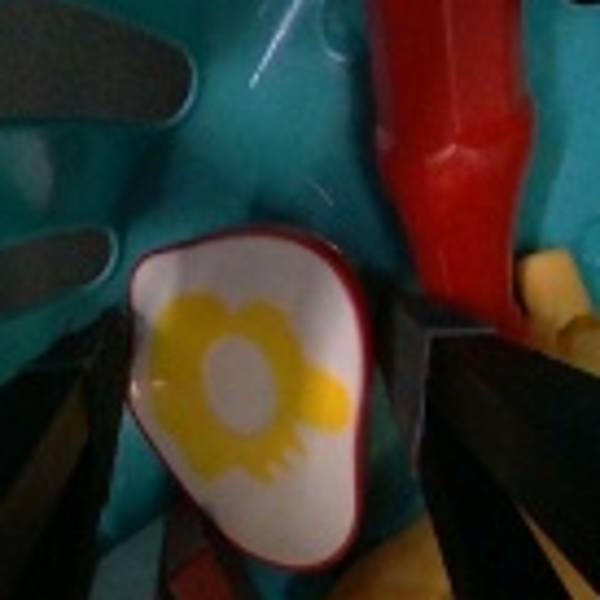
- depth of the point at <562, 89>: 146 millimetres.
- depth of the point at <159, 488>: 167 millimetres.
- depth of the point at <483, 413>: 104 millimetres.
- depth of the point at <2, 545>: 77 millimetres.
